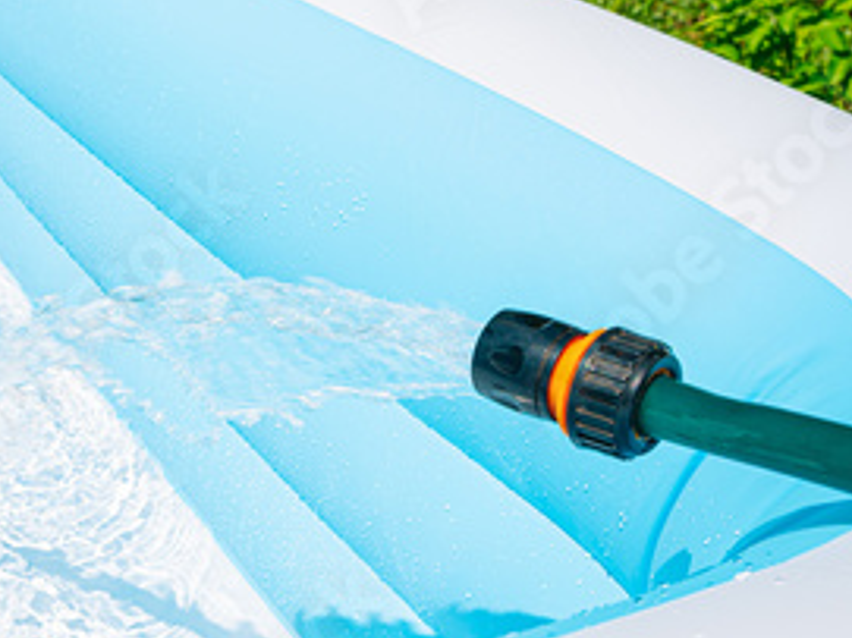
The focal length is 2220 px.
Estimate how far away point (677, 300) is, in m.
0.843
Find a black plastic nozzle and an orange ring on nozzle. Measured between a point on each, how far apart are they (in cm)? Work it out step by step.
Black plastic nozzle: at (573, 378), depth ≈ 66.9 cm
Orange ring on nozzle: at (567, 378), depth ≈ 67.2 cm
Difference across the image ≈ 0.1 cm
Depth difference = 67.2 - 66.9 = 0.3 cm
Straight-line distance = √(difference across the image² + depth difference²) = √(0.1² + 0.3²) = 0.3 cm
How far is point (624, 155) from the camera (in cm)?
86.7
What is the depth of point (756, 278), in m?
0.818
